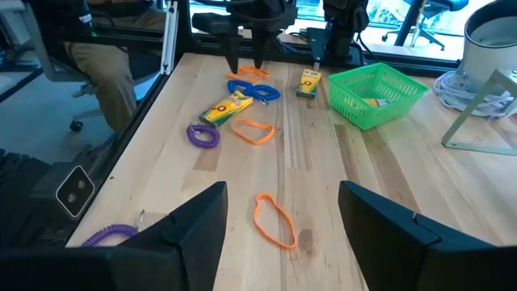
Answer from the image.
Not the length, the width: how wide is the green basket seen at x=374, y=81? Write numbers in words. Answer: sixteen centimetres
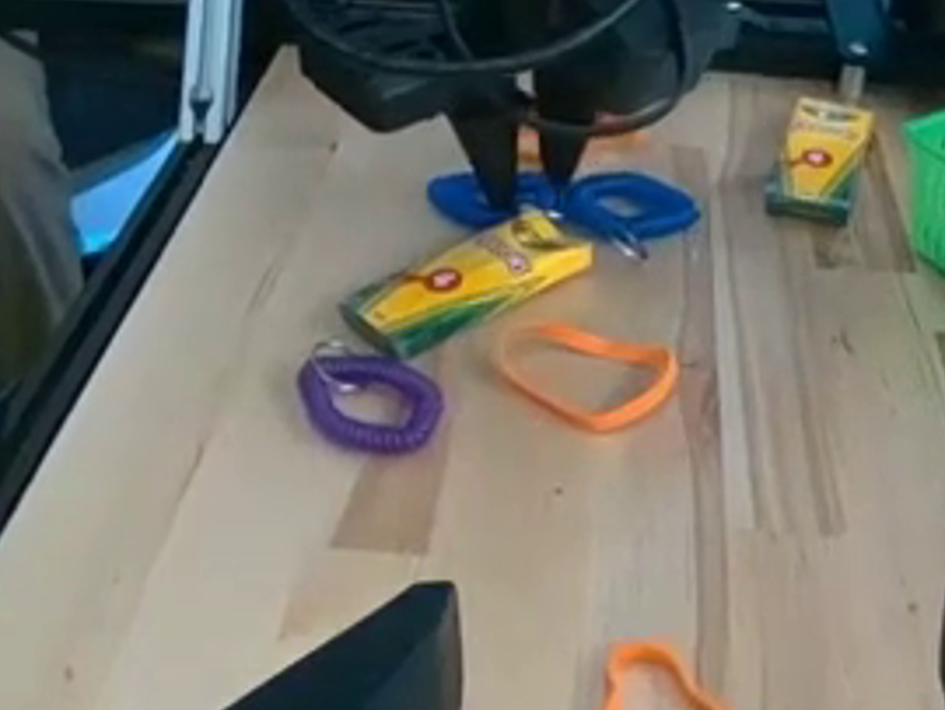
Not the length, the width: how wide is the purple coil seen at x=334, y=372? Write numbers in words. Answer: five centimetres
